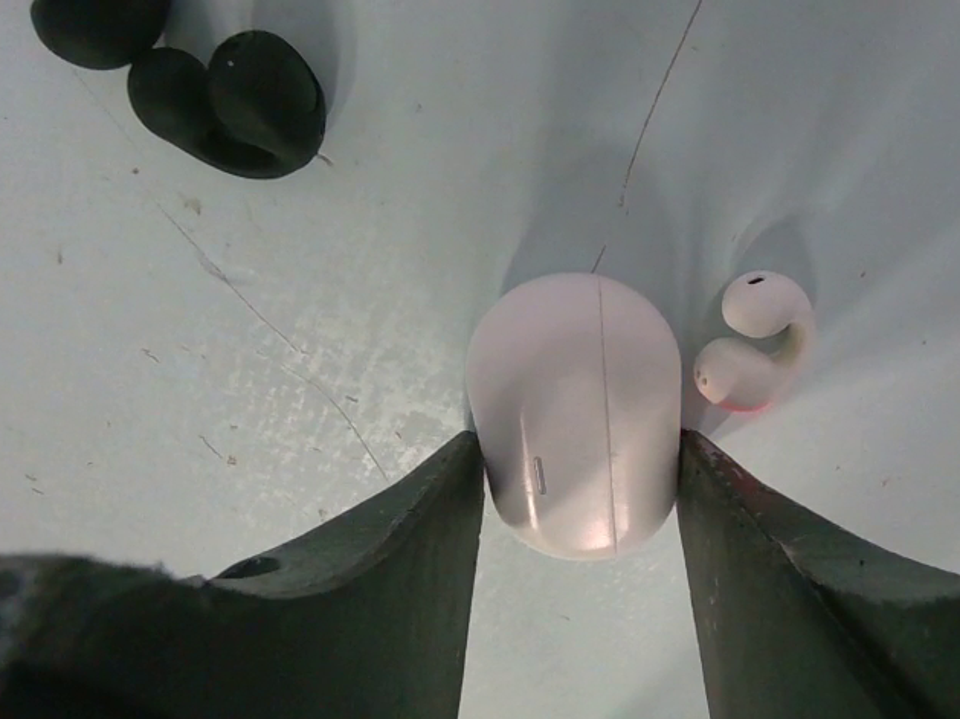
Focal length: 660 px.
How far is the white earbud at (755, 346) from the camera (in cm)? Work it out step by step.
Physical size ≈ 2.7 cm
Endpoints: (728, 410), (785, 278)
Size in the image = √((785 − 728)² + (410 − 278)²) = 144 px
Depth = focal length × physical size ÷ size in the image = 660 × 2.7 ÷ 144 = 12.4 cm
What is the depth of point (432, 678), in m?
0.097
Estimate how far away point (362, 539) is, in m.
0.085
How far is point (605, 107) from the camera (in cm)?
10.7
